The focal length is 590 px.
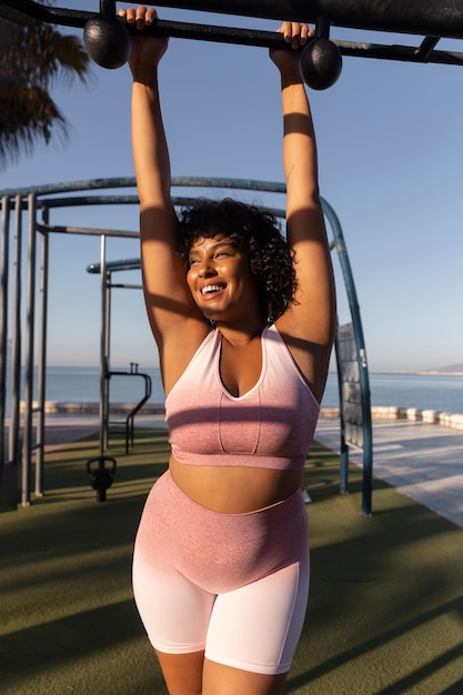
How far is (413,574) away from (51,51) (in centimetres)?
802

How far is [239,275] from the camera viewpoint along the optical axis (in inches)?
46.6

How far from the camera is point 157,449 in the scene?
7555 mm

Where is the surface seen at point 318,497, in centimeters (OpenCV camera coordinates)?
(72, 125, 494)

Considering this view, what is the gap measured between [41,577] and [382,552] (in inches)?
77.3

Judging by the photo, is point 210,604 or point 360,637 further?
point 360,637

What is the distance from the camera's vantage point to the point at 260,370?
44.6 inches

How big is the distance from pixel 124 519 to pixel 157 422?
23.8ft

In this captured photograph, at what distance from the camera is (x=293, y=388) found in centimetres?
109

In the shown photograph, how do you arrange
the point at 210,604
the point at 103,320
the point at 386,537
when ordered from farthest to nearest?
the point at 103,320
the point at 386,537
the point at 210,604

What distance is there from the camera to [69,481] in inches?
215

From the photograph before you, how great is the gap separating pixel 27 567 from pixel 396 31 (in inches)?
126

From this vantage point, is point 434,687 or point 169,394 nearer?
point 169,394

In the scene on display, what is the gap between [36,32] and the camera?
25.8ft

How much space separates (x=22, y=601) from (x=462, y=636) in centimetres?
198

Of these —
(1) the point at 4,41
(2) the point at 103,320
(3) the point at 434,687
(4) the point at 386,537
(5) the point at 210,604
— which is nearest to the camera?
(5) the point at 210,604

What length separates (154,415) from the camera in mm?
13312

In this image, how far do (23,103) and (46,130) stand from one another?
0.53 metres

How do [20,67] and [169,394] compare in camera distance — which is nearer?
[169,394]

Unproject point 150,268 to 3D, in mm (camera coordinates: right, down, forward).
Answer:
(-164, -160, 1196)

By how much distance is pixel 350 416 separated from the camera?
4.87m

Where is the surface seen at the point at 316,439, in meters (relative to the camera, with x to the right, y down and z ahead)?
(1.31, 1.40, 9.06)

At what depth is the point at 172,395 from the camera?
1.12 m
